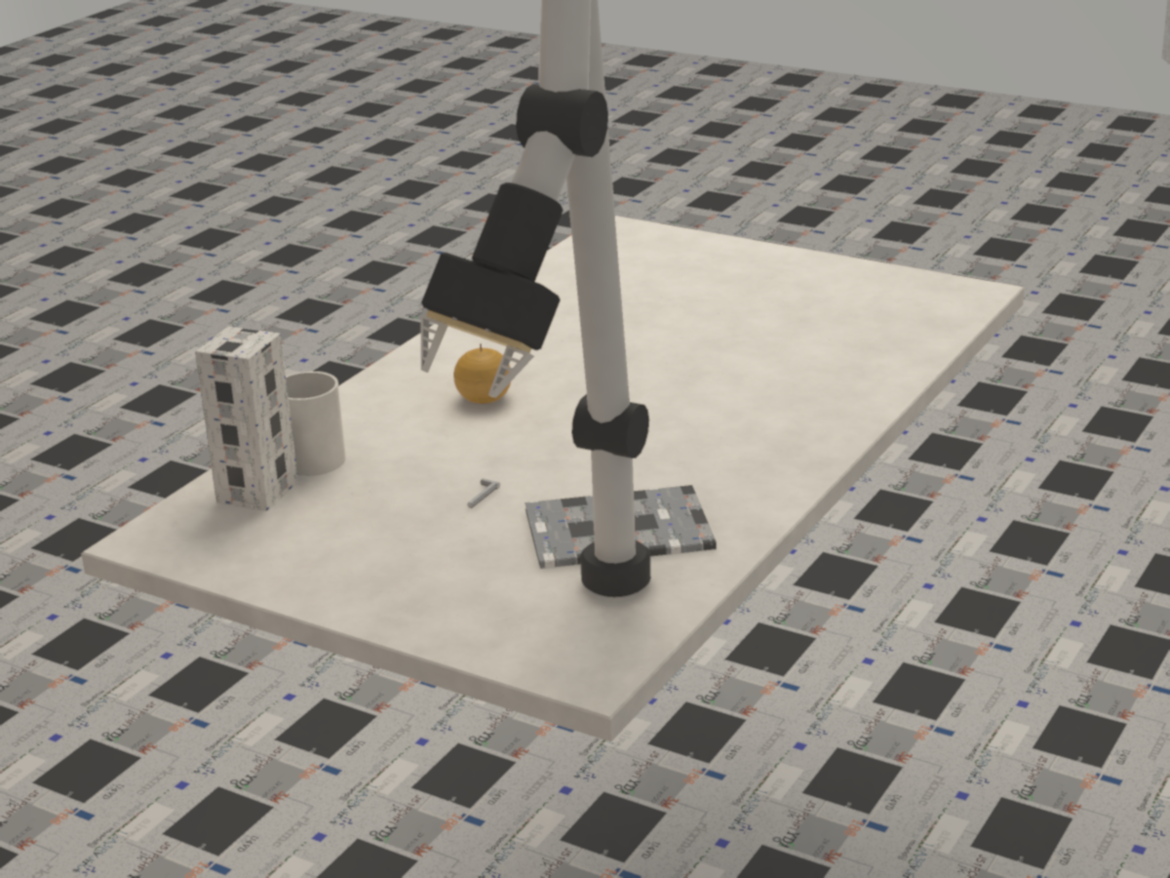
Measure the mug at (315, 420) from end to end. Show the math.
True span ≈ 12.6 cm
Opposite edges: (310, 372), (322, 473)
Span in the image = √((322 − 310)² + (473 − 372)²) = 102 px
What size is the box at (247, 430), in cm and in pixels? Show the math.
True span ≈ 20.9 cm
Opposite edges: (235, 328), (257, 508)
Span in the image = √((257 − 235)² + (508 − 328)²) = 181 px
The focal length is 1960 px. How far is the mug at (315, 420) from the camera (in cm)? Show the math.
Distance = focal length × true span ÷ span in the image = 1960 × 12.6 ÷ 102 = 242.1 cm
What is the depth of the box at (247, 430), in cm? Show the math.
Distance = focal length × true span ÷ span in the image = 1960 × 20.9 ÷ 181 = 226.3 cm
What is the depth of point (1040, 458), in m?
4.260
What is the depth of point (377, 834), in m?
3.197
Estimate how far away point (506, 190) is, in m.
1.681
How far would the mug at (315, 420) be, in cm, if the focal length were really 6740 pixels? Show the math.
Distance = focal length × true span ÷ span in the image = 6740 × 12.6 ÷ 102 = 832.6 cm
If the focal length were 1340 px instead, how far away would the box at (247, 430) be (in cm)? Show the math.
Distance = focal length × true span ÷ span in the image = 1340 × 20.9 ÷ 181 = 154.7 cm
